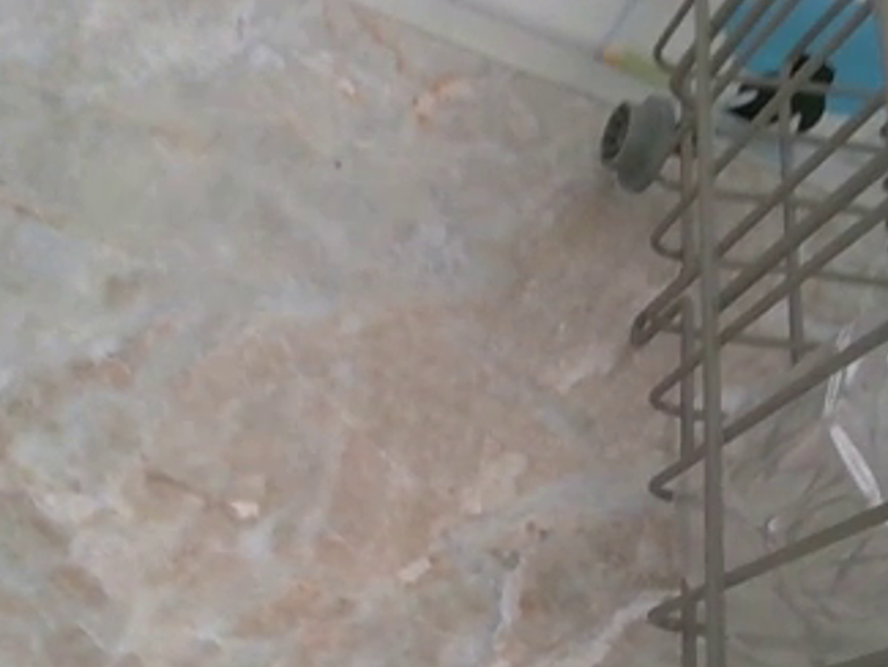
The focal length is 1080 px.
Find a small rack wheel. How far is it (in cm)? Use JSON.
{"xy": [635, 138], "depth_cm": 38.7}
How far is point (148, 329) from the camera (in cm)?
33.0
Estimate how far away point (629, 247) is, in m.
0.41
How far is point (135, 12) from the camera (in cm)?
38.0
